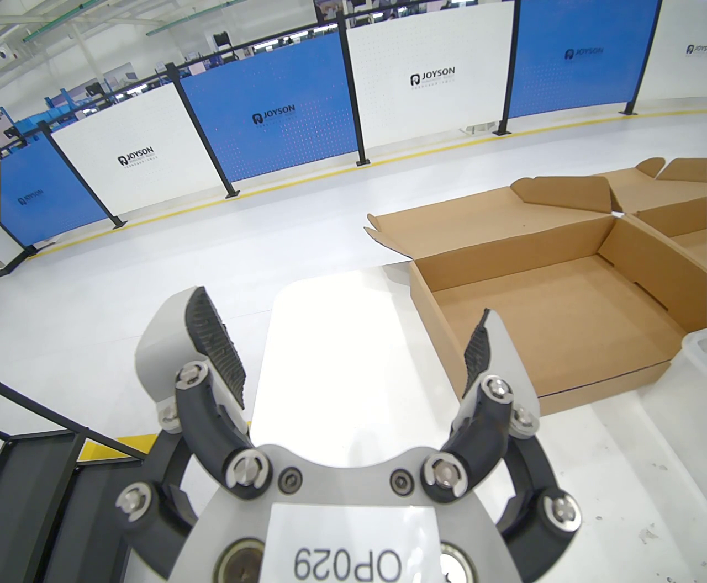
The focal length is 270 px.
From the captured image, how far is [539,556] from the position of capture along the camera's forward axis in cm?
5.2

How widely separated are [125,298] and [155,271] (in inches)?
10.65

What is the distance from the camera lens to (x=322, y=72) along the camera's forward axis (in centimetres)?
212.1

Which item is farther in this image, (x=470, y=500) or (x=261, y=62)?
(x=261, y=62)

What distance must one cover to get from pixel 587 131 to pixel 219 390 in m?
3.65

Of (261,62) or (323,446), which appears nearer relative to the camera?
(323,446)

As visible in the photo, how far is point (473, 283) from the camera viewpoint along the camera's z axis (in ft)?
1.29

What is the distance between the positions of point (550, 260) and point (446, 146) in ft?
8.82

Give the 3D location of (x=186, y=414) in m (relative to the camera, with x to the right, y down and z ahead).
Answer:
(-0.045, 0.034, 0.075)

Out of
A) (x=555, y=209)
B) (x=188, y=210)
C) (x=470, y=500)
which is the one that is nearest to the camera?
(x=470, y=500)

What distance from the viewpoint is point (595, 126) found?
7.858 feet

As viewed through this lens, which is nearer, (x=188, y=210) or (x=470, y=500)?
(x=470, y=500)

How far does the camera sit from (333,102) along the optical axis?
2.30m

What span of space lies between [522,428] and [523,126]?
11.797 feet

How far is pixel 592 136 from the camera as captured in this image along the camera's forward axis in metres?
2.23

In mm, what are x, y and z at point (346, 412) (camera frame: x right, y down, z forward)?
(4, 130, 295)

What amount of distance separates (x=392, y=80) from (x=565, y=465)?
2.88m

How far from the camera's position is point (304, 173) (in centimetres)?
267.8

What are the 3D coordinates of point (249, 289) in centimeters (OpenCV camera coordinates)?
(-55.7, -4.5, 158.7)

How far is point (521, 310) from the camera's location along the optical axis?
1.132 ft

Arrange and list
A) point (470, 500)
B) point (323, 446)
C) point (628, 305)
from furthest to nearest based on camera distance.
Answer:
point (628, 305) > point (323, 446) > point (470, 500)

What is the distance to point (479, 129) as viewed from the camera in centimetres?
264.3

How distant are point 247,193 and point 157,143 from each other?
86.0cm
